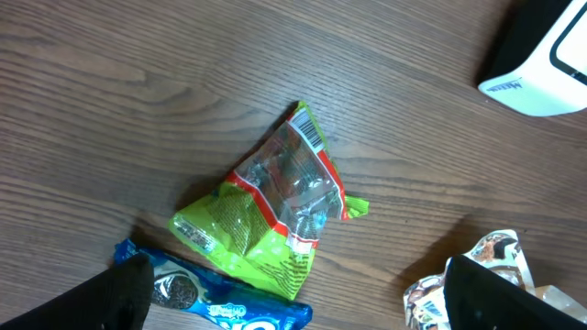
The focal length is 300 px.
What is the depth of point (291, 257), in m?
0.268
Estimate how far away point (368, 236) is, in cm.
32.2
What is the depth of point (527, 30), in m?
0.269
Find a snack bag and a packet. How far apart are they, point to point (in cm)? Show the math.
Snack bag: at (251, 225), depth ≈ 26.1 cm
Packet: at (194, 290), depth ≈ 26.0 cm
Difference across the image ≈ 7.5 cm
Depth difference = 26.1 - 26.0 = 0.1 cm
Distance = sqrt(difference across the image^2 + depth difference^2) = sqrt(7.5^2 + 0.1^2) = 7.5 cm
